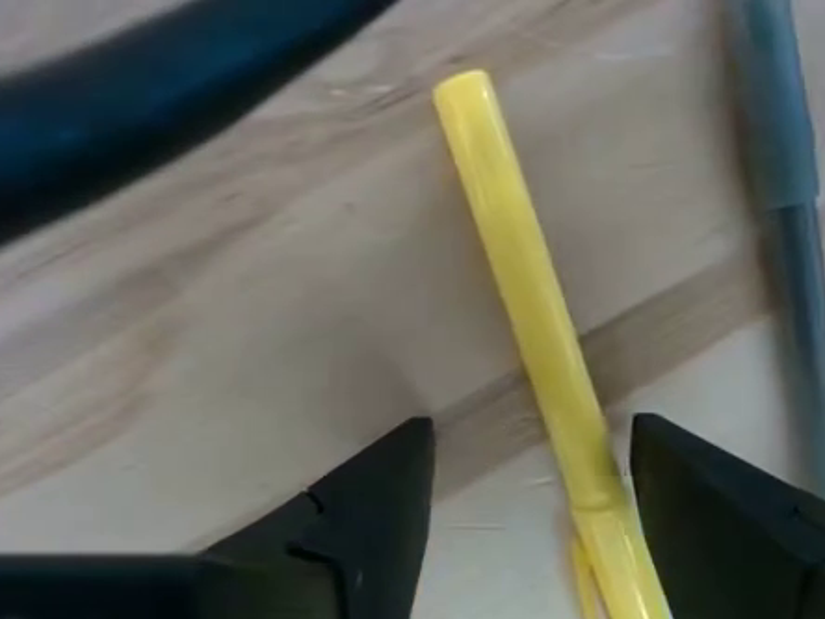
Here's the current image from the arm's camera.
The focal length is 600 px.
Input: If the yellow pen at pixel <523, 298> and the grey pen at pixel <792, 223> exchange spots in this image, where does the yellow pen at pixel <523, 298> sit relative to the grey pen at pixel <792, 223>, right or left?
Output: right
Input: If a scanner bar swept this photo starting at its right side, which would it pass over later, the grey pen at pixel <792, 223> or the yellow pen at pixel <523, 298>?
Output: the yellow pen
